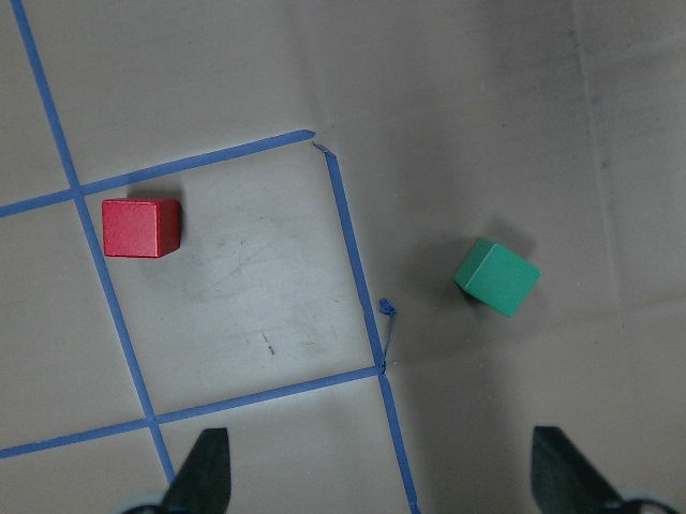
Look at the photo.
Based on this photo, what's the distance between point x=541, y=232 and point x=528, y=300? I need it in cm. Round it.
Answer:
7 centimetres
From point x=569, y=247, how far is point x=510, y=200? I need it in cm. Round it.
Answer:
7 centimetres
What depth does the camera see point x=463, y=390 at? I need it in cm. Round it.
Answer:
50 centimetres
